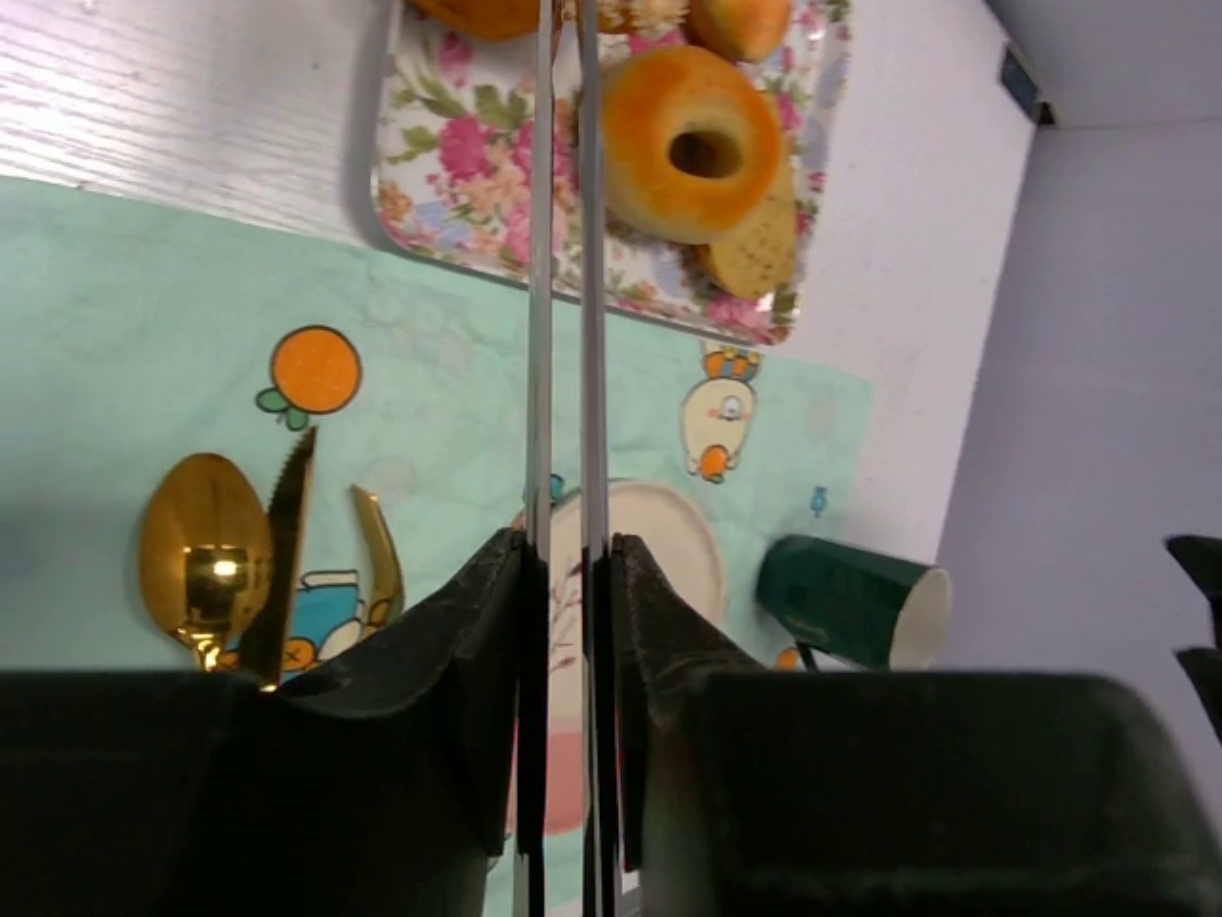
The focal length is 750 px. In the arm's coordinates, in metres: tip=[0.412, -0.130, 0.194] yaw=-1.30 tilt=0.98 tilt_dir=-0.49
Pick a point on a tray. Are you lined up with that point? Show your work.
Tray: pixel (455, 119)
Where the gripper would land, going straight down: (236, 430)
Offset right in the picture ≈ 0.097 m
Offset up in the picture ≈ 0.116 m
Picture right, in the arm's axes = (cos(yaw), sin(yaw)) = (cos(-1.30), sin(-1.30)) = (0.267, -0.964)
Picture up, in the arm's axes = (-sin(yaw), cos(yaw)) = (0.964, 0.267)
Move = offset right × picture right + offset up × picture up = 0.097 × (0.267, -0.964) + 0.116 × (0.964, 0.267) = (0.138, -0.063) m
Target = tip + move = (0.412, -0.130) + (0.138, -0.063) = (0.550, -0.193) m
Distance to move = √(0.138² + (-0.063)²) = 0.152 m
Lined up (within 0.02 m)? 0.152 ≥ 0.02, so no
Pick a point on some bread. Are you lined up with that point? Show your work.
Bread: pixel (694, 142)
Where the gripper would land, going straight down: (236, 430)
Offset right in the picture ≈ 0.202 m
Offset up in the picture ≈ 0.114 m
Picture right, in the arm's axes = (cos(yaw), sin(yaw)) = (cos(-1.30), sin(-1.30)) = (0.267, -0.964)
Picture up, in the arm's axes = (-sin(yaw), cos(yaw)) = (0.964, 0.267)
Move = offset right × picture right + offset up × picture up = 0.202 × (0.267, -0.964) + 0.114 × (0.964, 0.267) = (0.164, -0.164) m
Target = tip + move = (0.412, -0.130) + (0.164, -0.164) = (0.576, -0.294) m
Distance to move = √(0.164² + (-0.164)²) = 0.232 m
Lined up (within 0.02 m)? 0.232 ≥ 0.02, so no
